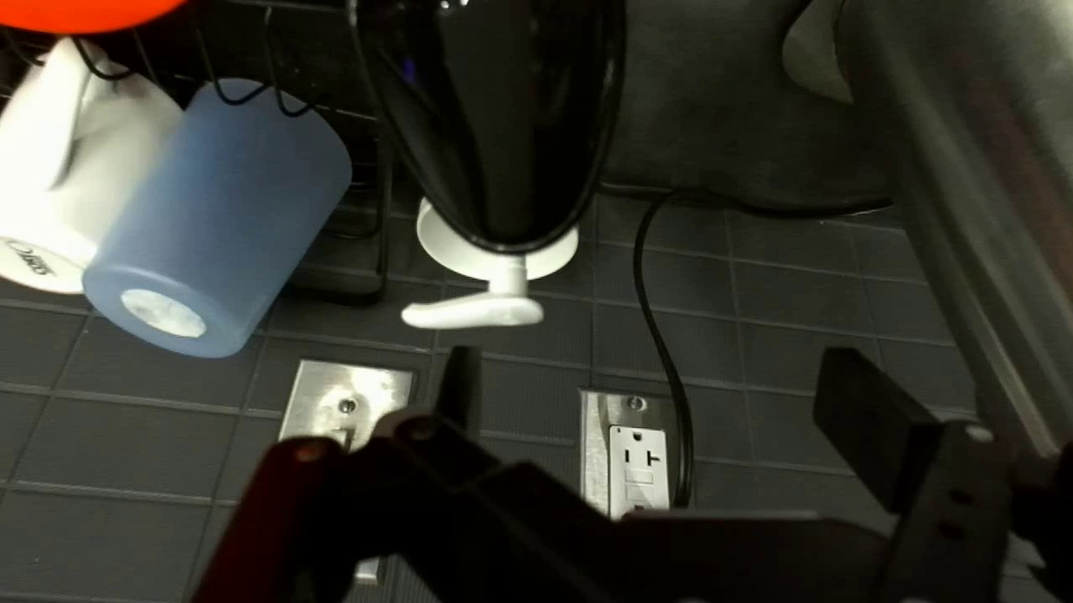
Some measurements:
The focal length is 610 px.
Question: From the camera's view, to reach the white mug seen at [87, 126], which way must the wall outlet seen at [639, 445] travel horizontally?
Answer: left

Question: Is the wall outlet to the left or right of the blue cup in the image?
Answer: right

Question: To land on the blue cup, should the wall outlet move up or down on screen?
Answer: up

